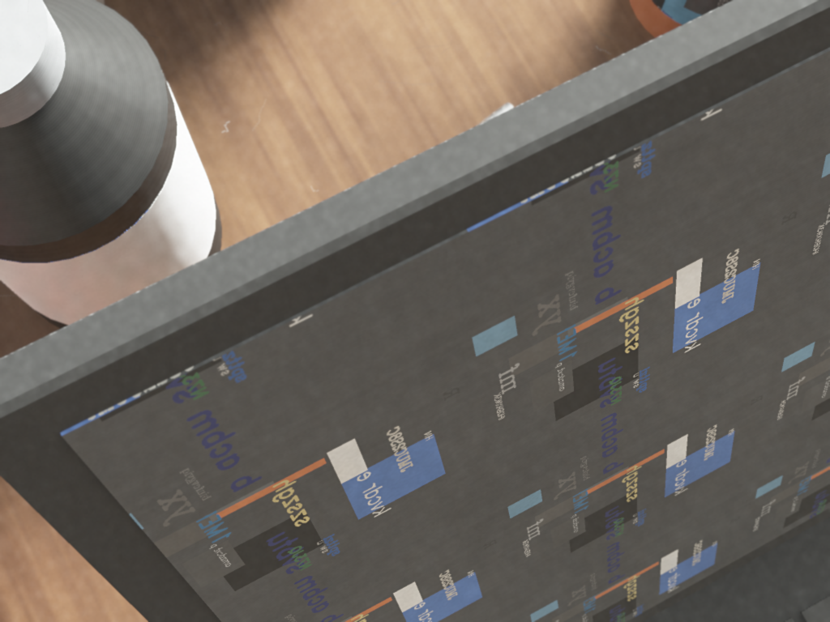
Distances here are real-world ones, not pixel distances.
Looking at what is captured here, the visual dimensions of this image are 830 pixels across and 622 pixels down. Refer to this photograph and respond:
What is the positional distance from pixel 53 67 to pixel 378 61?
0.489ft

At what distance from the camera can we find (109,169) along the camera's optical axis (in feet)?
0.869

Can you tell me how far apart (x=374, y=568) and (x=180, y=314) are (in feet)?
0.295

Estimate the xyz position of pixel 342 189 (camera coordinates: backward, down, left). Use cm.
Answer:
(-36.6, -3.6, 2.2)

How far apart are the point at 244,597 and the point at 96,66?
4.78 inches

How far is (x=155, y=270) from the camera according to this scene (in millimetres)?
314

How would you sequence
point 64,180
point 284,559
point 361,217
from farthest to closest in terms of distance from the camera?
point 64,180, point 284,559, point 361,217

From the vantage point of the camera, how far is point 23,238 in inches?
10.49

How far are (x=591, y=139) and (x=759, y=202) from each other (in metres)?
0.043

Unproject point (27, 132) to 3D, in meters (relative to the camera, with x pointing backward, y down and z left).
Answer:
(-0.251, -0.037, 0.079)

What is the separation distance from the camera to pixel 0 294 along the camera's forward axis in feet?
1.169

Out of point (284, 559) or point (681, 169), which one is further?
point (284, 559)

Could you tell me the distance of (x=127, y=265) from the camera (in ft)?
0.980

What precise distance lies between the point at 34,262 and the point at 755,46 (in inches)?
7.13

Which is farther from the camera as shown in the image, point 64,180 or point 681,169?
point 64,180

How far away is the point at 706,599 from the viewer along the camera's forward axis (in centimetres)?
32.5

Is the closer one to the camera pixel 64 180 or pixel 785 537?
pixel 64 180

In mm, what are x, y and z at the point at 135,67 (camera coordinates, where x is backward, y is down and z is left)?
(-271, -54, 62)

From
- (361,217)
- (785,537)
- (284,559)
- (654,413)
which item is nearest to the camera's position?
(361,217)

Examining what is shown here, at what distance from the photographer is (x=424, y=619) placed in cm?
24.9

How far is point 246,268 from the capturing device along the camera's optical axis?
0.482 ft

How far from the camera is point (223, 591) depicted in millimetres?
199

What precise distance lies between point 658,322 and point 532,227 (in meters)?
0.046
